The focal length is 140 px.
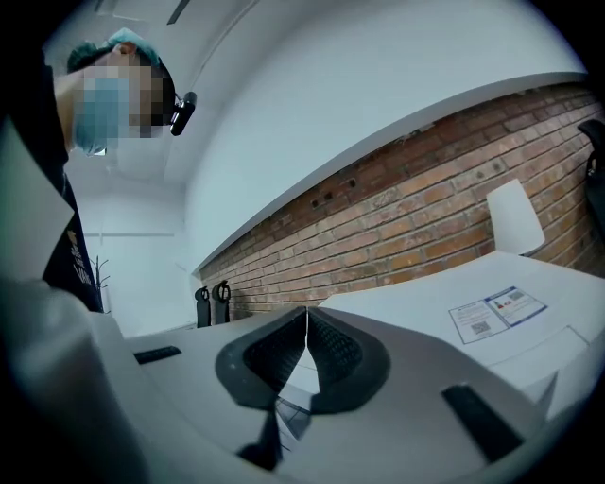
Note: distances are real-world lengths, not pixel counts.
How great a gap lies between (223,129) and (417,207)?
1.670 metres

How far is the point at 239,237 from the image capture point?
1087 mm

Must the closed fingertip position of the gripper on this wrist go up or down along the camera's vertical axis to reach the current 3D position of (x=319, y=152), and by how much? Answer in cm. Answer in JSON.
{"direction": "up", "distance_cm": 36.5}

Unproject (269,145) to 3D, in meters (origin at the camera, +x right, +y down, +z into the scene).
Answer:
(-0.183, -0.479, 0.651)

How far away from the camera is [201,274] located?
6.371 feet

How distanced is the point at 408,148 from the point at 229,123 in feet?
4.758

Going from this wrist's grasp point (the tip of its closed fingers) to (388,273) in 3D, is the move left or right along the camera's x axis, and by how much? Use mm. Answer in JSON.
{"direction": "right", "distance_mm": 310}

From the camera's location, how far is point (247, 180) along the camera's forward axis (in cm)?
77.5

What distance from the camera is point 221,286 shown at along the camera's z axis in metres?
1.049

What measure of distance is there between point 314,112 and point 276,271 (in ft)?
2.744

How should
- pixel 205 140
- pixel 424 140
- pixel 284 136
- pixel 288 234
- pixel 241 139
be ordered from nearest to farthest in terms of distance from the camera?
pixel 424 140 < pixel 284 136 < pixel 288 234 < pixel 241 139 < pixel 205 140

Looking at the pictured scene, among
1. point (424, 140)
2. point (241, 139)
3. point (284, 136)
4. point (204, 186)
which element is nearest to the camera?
point (424, 140)

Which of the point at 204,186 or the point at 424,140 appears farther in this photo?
the point at 204,186

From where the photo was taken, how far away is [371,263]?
511mm

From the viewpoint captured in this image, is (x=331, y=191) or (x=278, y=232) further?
(x=278, y=232)

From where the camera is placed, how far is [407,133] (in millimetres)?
397

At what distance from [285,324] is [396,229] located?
0.513 meters

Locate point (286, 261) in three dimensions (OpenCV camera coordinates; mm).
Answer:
(-102, 130, 778)

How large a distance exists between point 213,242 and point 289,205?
0.844 m

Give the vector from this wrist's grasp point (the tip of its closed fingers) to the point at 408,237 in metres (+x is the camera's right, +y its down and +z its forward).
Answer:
(0.364, -0.053, 0.325)

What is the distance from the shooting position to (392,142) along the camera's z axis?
0.437m

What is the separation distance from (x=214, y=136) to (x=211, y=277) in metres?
1.721

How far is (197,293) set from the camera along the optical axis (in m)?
1.452

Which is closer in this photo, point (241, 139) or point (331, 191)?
point (331, 191)

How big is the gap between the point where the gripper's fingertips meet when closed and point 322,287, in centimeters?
57.2

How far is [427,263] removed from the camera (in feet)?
1.282

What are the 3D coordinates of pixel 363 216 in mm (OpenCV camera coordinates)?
(226, -81, 531)
